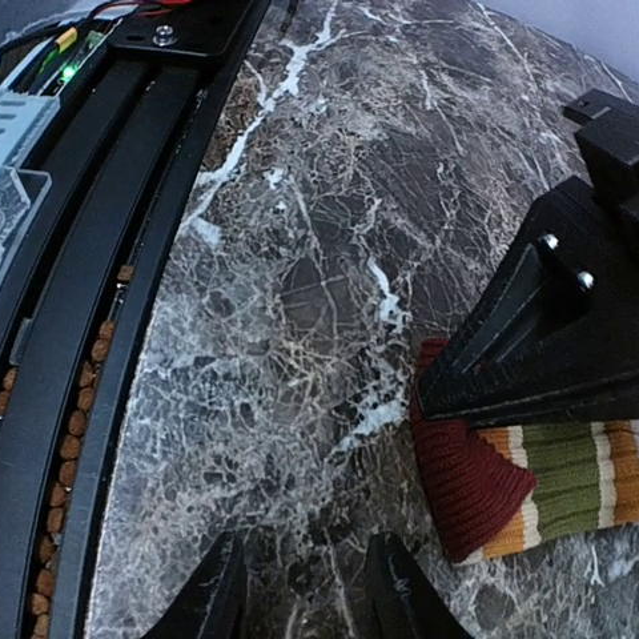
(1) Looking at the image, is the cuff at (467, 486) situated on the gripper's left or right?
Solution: Right, judging by the image.
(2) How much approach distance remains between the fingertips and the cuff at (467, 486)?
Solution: Approximately 31 mm.
